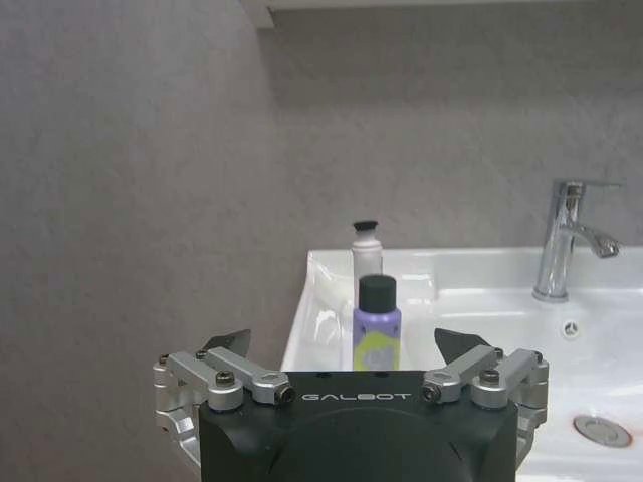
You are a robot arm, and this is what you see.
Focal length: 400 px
- Does pixel (302, 118) lie beyond 0.3m of the camera? Reply YES or NO.
- YES.
- How far away from the viewer does pixel (476, 180) sit? Tell me briefly.
- Pixel (476, 180) sits 0.659m from the camera.
- Tell which is farther away: pixel (366, 363) or pixel (75, 320). Tell me briefly.
- Of the pair pixel (366, 363) and pixel (75, 320), the one farther out is pixel (75, 320).
- How distant is pixel (600, 85) from pixel (394, 264)? Tell me briefly.
- The distance separating pixel (394, 264) and pixel (600, 85) is roughly 0.431m.
- Let me know the depth of pixel (135, 53). Tell me briefly.
- Pixel (135, 53) has a depth from the camera of 0.639m.
- I want to know how far pixel (394, 264) is from the camera. Tell me briefly.
- Relative to the camera, pixel (394, 264) sits at a depth of 0.666m.
